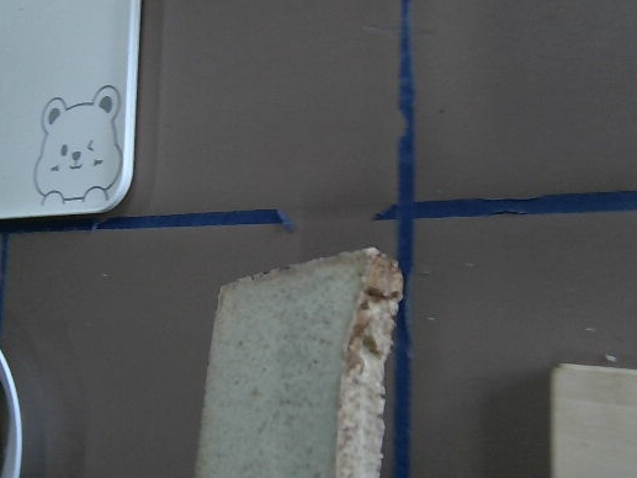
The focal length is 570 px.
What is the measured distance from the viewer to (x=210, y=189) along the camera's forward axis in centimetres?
41.8

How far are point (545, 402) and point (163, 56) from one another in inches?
14.59

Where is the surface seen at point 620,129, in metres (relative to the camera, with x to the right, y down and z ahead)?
(0.153, -0.055, 0.298)

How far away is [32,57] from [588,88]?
48.6cm

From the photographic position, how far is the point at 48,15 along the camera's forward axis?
53.8 cm

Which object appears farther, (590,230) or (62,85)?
(62,85)

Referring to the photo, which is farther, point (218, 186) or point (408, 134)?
point (218, 186)

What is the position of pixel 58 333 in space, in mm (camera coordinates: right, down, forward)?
(-223, 81, 477)

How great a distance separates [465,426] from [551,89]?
0.19 m

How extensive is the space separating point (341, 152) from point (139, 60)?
211 millimetres

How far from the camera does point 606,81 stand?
0.30 meters

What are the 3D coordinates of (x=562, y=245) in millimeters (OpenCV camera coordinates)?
(127, 4, 303)

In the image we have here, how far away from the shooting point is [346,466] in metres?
0.15

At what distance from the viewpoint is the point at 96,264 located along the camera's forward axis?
1.525ft

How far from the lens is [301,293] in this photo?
0.17 m

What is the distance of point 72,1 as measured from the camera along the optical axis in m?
0.52

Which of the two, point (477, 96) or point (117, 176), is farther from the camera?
point (117, 176)

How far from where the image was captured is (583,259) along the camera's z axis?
0.30 metres

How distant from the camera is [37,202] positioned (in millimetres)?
508

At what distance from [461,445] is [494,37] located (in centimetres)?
23.0

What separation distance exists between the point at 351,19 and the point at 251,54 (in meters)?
0.08

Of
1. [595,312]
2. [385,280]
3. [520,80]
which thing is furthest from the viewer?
[520,80]

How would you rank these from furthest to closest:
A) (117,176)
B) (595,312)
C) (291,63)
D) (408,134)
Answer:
(117,176) > (291,63) > (408,134) > (595,312)
